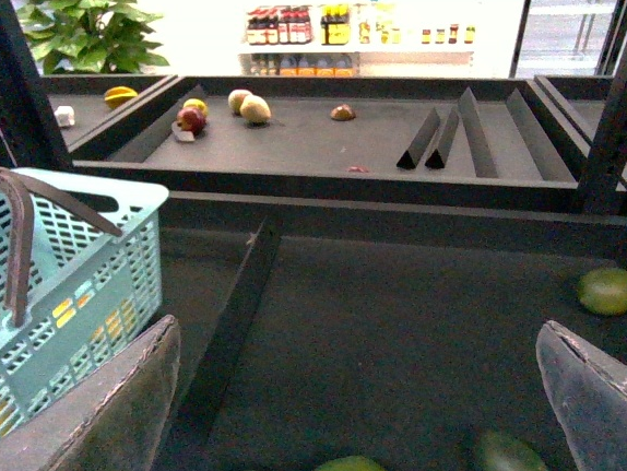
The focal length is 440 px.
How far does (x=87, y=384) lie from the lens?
0.075 meters

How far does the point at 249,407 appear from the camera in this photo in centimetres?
53.4

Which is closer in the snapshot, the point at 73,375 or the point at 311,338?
the point at 73,375

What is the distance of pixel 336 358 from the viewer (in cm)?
59.1

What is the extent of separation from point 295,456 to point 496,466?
20.9 cm

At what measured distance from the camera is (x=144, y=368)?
81 millimetres

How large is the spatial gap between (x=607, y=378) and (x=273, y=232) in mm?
731

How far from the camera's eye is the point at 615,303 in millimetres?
598

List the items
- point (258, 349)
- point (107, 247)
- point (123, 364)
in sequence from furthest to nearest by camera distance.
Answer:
point (258, 349), point (107, 247), point (123, 364)

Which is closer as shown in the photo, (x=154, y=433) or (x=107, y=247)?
(x=154, y=433)

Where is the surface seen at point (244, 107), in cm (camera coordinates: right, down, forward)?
(-19.4, -35.9, 122.5)

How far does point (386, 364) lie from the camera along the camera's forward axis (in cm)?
57.7

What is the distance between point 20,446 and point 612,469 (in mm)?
97

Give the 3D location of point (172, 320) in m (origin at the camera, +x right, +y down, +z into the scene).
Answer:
(-0.034, 0.020, 0.104)

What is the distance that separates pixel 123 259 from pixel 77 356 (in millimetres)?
110

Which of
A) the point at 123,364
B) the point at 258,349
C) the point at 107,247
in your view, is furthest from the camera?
the point at 258,349

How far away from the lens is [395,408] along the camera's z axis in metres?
0.521

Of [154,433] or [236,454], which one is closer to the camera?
[154,433]

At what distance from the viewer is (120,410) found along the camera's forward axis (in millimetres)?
74

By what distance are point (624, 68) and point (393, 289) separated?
1.504ft

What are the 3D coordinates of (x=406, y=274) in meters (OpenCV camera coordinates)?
(0.158, 0.066, 0.731)

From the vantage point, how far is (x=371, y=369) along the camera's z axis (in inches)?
22.50

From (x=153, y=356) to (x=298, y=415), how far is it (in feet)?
1.570
